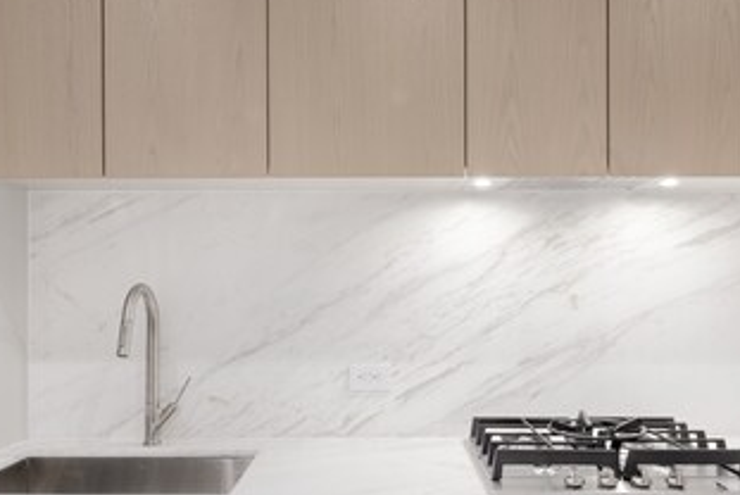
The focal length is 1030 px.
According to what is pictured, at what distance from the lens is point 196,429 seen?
270cm

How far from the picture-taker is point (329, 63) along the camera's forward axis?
230 cm

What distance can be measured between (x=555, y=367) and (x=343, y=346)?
559 millimetres

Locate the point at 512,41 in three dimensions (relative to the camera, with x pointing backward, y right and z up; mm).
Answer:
(-2295, 316, 453)

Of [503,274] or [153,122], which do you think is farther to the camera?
[503,274]

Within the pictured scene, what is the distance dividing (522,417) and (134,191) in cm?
117

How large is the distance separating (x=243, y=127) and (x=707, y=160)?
3.37ft

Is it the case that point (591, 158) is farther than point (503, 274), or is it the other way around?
point (503, 274)

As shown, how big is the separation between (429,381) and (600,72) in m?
0.92

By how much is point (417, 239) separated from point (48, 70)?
1.00 m

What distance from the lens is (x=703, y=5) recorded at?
7.51 ft

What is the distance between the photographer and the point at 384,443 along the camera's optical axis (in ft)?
8.57

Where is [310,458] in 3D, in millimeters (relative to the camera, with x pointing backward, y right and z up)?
(-2437, -140, -499)

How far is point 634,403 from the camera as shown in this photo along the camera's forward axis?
2691 millimetres

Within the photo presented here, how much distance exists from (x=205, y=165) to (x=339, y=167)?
0.29 m

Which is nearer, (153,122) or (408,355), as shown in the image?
(153,122)

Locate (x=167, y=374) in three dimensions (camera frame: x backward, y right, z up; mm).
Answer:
(-2703, -528, -333)

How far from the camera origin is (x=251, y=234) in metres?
2.71

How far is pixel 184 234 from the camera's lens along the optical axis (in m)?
2.71

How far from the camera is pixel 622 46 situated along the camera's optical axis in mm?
2288

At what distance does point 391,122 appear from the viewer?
2.30 metres
